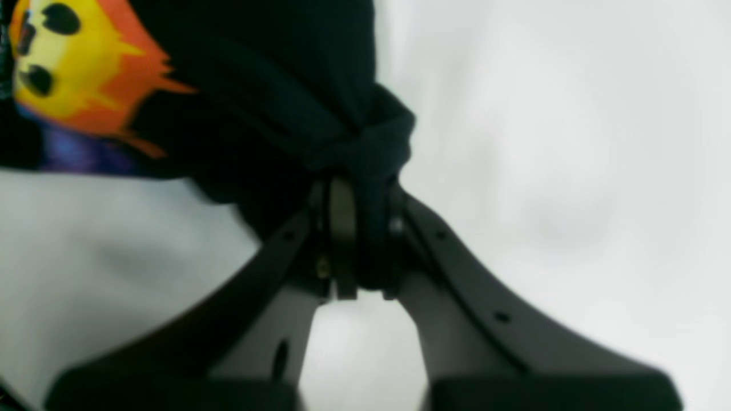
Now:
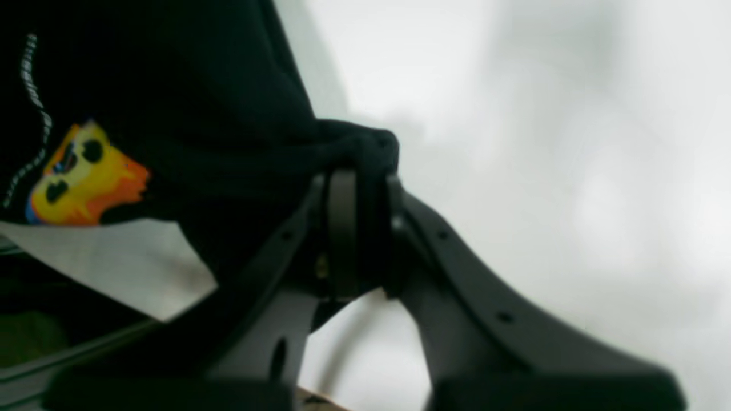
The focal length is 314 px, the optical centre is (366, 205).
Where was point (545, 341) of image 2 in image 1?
on the gripper
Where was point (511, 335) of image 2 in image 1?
on the gripper
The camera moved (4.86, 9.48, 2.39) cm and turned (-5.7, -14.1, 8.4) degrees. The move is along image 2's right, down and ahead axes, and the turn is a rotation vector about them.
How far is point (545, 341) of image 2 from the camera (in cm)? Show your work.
In image 1: it moves with the camera, so can't triangulate
Estimated depth ≈ 5.2 cm
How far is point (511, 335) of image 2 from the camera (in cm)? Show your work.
In image 1: it moves with the camera, so can't triangulate
Estimated depth ≈ 5.3 cm
